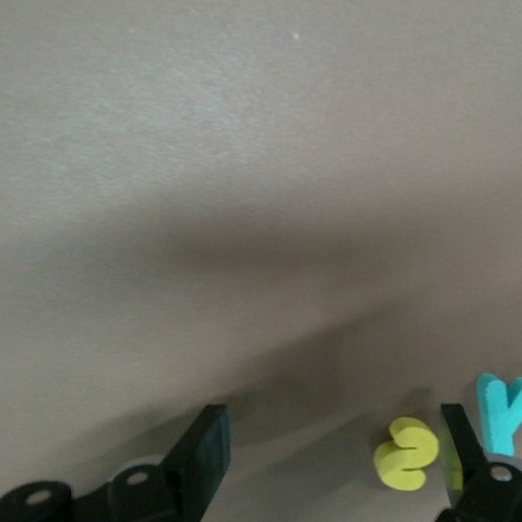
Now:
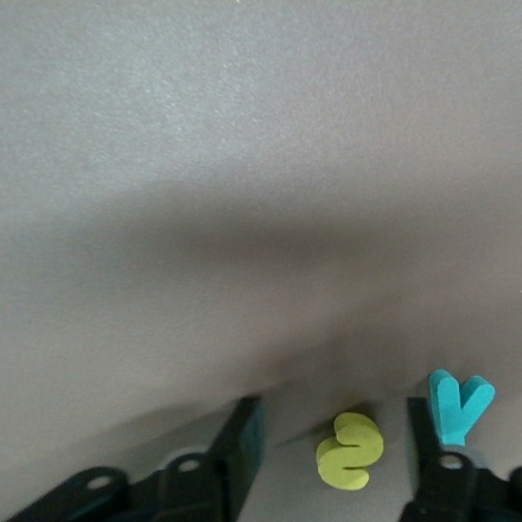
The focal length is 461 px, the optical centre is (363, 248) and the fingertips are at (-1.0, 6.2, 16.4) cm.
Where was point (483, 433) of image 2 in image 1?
out of view
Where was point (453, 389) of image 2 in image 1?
[501, 391]
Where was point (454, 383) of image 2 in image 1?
[502, 386]
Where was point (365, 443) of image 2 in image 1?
[421, 445]
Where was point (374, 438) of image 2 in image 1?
[429, 440]
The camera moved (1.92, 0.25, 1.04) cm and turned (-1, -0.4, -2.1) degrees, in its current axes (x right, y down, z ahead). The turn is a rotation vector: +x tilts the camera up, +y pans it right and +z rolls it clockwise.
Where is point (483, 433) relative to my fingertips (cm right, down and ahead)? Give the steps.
Match in image 1: out of view, so can't triangulate
Depth by eye ≈ 17.8 cm
Right of the camera = (x - centre x) * depth / focal length = (483 - 363) * 17.8 / 461 = 4.6 cm
Down from the camera = (y - centre y) * depth / focal length = (433 - 248) * 17.8 / 461 = 7.1 cm
Offset = (right, down, depth) - fingertips = (4.6, 7.1, 17.8) - (-1.0, 6.2, 16.4) = (5.6, 0.9, 1.4) cm
Between the fingers? no
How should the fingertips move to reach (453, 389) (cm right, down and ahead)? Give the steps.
Match in image 1: (501, 391)
Lens distortion: small
With the camera's turn undone = (501, 391) rotated by (1, 0.4, 2.1) degrees = (499, 388)
Disparity in x = 499 - 453 = 46 px
Pixels from centre = 499 - 363 = 136 px
Depth = (focal length * move right - pixels from centre * move ahead) / disparity = (461 * 1.92 - 136 * 1.04) / 46 = (885.12 - 141.44) / 46 = 743.68 / 46 = 16.2 cm
Right of the camera = (x - centre x) * depth / focal length = (453 - 363) * 16.2 / 461 = 3.2 cm
Down from the camera = (y - centre y) * depth / focal length = (389 - 248) * 16.2 / 461 = 5.0 cm
Offset = (right, down, depth) - fingertips = (3.2, 5.0, 16.2) - (-1.0, 6.2, 16.4) = (4.2, -1.2, -0.2) cm
Between the fingers? maybe
